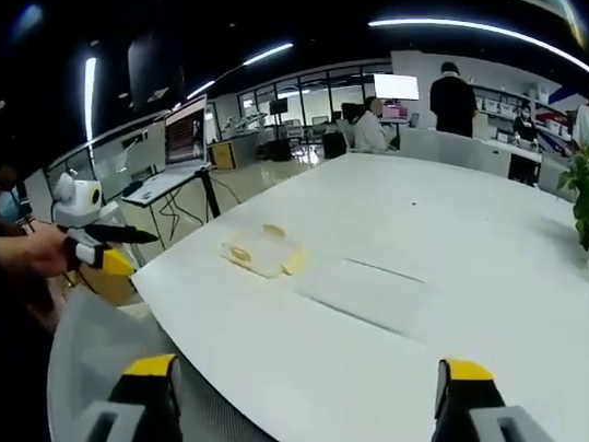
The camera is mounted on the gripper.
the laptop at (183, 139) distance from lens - 748 millimetres
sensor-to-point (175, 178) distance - 682 millimetres
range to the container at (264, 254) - 452 millimetres
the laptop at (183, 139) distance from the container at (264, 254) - 594 millimetres
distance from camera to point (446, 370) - 70 millimetres
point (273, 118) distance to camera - 4975 millimetres
